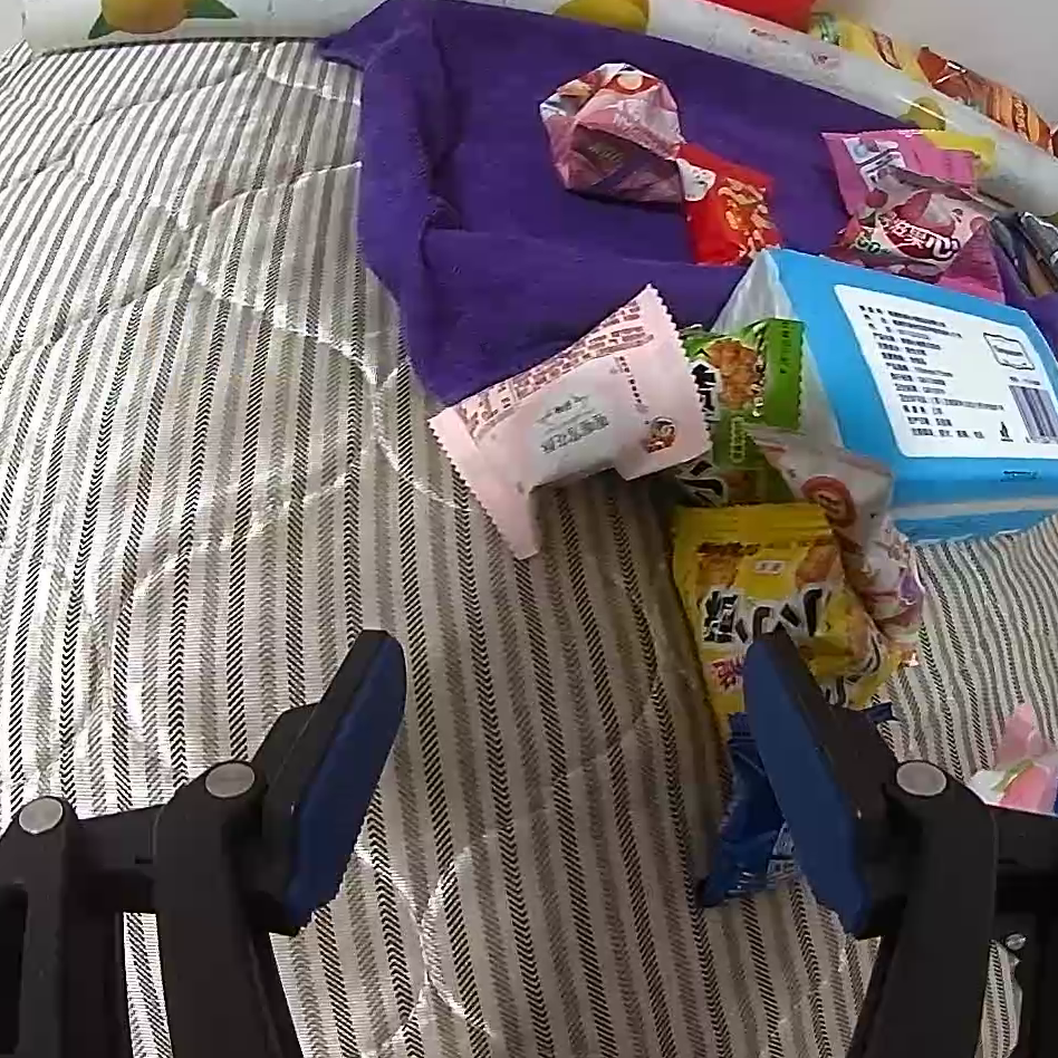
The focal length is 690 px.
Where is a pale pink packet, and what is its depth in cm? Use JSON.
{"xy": [614, 402], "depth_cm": 18.3}
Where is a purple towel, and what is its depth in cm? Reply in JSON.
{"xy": [502, 266], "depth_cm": 19.9}
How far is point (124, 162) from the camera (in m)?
0.226
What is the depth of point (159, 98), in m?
0.252
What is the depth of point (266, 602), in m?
0.165
